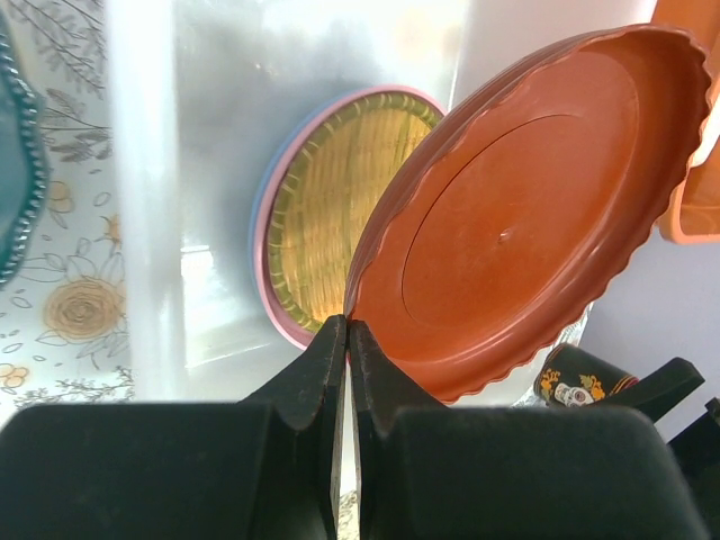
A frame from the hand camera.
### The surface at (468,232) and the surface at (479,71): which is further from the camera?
the surface at (479,71)

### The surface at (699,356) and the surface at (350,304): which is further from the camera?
the surface at (699,356)

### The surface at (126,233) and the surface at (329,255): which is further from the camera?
the surface at (329,255)

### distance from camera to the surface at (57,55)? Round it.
21 cm

